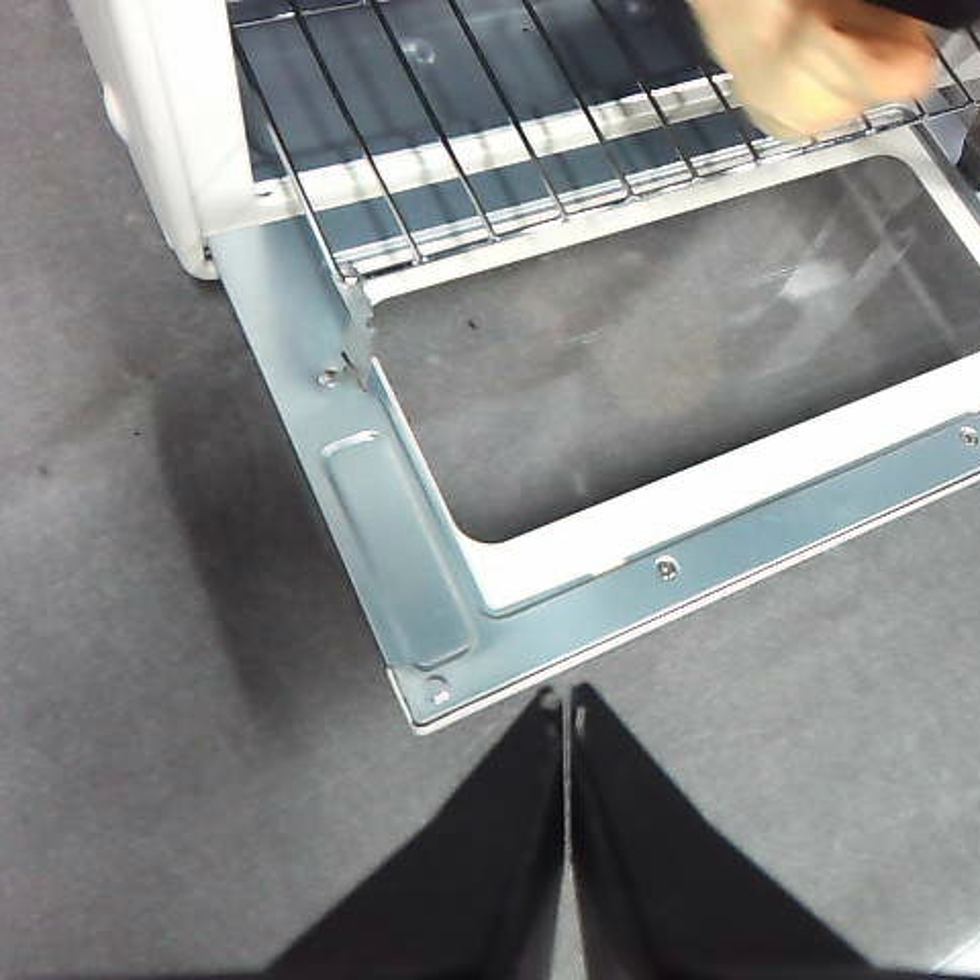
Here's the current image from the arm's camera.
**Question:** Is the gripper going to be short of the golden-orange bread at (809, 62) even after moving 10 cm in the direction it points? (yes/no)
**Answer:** yes

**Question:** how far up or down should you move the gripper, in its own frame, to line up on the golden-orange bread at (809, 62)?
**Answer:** up 9.1 cm

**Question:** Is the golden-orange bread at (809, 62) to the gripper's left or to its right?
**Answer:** right

